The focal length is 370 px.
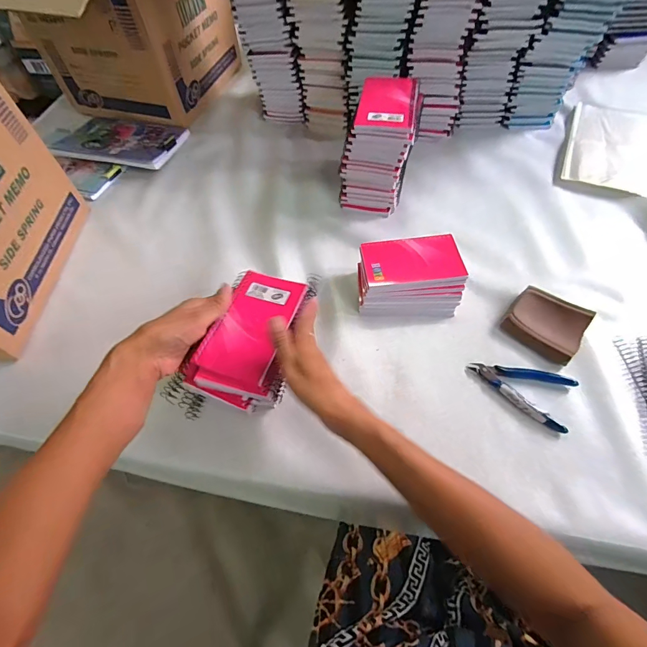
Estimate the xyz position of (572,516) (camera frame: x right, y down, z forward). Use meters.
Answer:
(0.253, 0.196, 0.371)

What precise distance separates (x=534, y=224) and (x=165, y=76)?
73.1 cm

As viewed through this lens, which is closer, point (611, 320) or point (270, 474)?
point (270, 474)

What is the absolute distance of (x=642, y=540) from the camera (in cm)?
35.4

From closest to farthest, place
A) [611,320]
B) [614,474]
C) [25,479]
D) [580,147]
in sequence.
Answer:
[25,479], [614,474], [611,320], [580,147]

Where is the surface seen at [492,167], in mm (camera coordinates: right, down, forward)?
(317, -293, 687)

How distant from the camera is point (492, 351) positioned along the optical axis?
0.471 m

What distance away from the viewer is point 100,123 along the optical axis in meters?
0.788

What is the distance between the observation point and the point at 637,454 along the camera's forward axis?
0.397 metres

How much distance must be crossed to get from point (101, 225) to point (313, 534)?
962mm

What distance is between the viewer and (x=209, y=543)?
1086mm

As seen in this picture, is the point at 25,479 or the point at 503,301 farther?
the point at 503,301

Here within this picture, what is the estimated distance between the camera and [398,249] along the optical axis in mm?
509

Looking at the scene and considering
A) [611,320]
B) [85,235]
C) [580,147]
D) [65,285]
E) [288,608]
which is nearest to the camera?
[611,320]

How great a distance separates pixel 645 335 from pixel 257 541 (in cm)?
106.7

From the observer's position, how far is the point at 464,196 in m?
0.640

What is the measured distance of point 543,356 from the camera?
460 millimetres

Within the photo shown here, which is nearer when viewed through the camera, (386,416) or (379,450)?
(379,450)

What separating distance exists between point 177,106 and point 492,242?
26.57 inches

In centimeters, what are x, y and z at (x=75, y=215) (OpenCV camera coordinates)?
(-43.4, -18.9, 63.9)

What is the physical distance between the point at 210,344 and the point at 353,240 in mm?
310

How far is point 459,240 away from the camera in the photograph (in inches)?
22.88

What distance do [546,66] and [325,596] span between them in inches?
35.92
